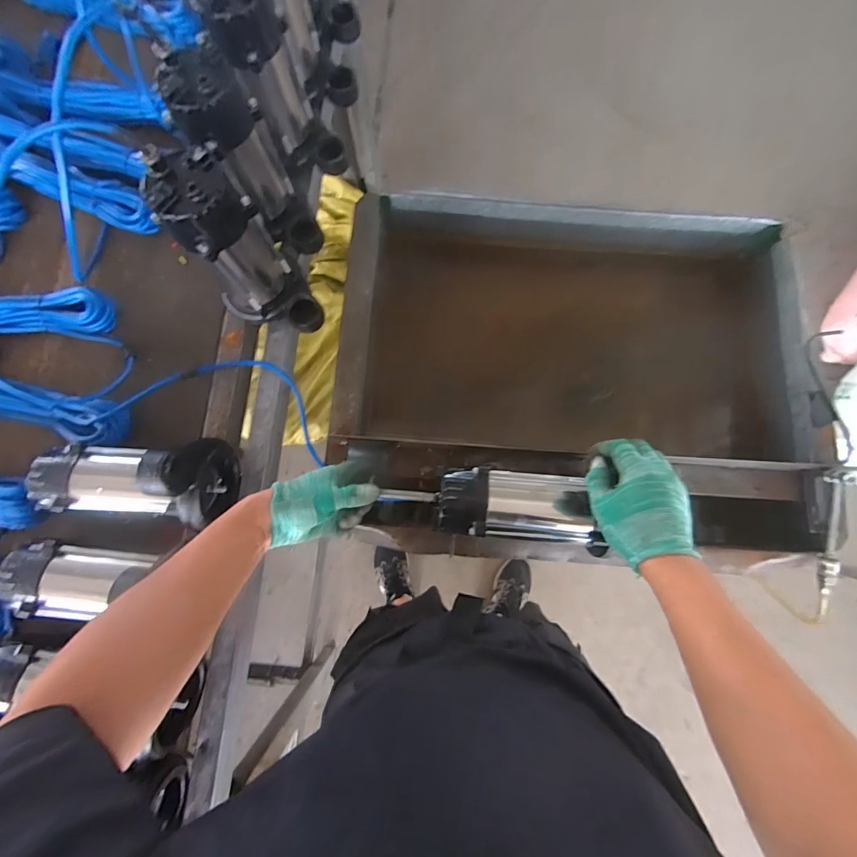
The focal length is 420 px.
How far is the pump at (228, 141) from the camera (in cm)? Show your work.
Edge pixels: (183, 48), (297, 256)
Physical size ≈ 32.4 cm
Apparent size = √((297 - 183)² + (256 - 48)²) = 237 px
Distance = focal length × physical size / apparent size = 420 × 32.4 / 237 = 57.4 cm
